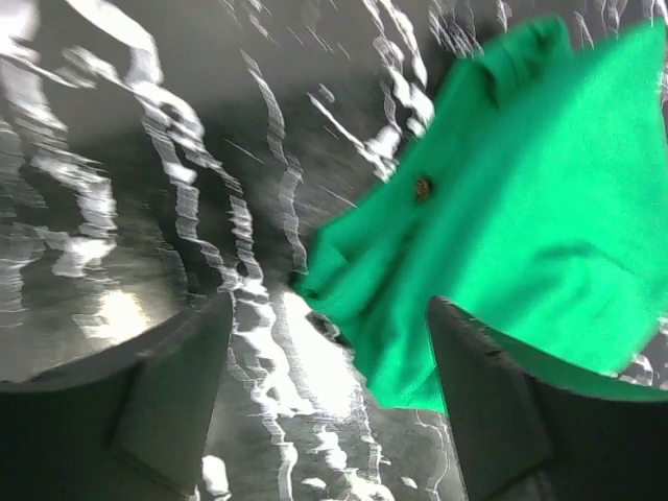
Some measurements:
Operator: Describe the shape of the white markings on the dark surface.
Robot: Irregular, jagged, wavy streaks
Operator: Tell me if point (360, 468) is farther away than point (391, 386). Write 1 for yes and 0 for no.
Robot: 1
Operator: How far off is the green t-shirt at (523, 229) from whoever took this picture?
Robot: 24.1 centimeters
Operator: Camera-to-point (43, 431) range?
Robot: 5.3 centimeters
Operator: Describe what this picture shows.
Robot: Two dark gripper fingers are spread apart above a crumpled green cloth lying on a shiny dark surface with white, vein-like streaks.
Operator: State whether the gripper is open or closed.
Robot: Open
